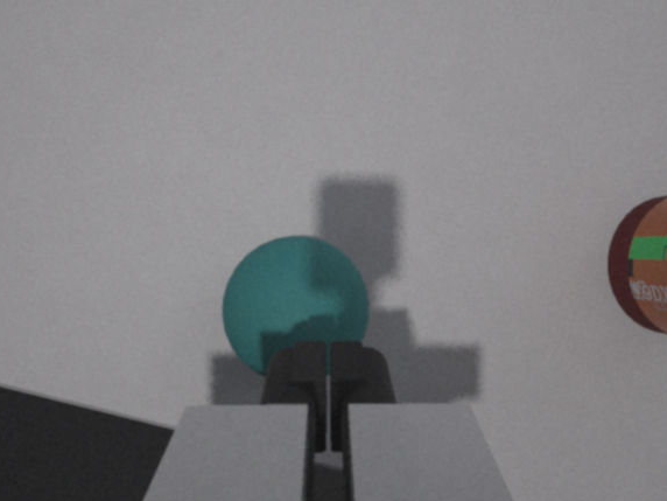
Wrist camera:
**Question:** The ball near (293,299) closer than 0.1 m to the lens?
**Answer:** No

**Question:** What depth would a depth sensor at the camera report for the spot at pixel (560,284)?
**Answer:** 0.268 m

**Question:** In three-dimensional space, how far apart are the ball near (293,299) and the spot at pixel (350,310)?
**Answer:** 0.022 m

**Question:** What is the distance between the camera and the spot at pixel (171,231)?
**Answer:** 0.240 m

**Question:** is the spot at pixel (36,4) closer than 0.3 m to the camera
**Answer:** Yes

**Question:** What distance separates the spot at pixel (350,310) from the camera?
**Answer:** 0.200 m

**Question:** How far does the camera sit from the spot at pixel (58,299)?
**Answer:** 0.233 m

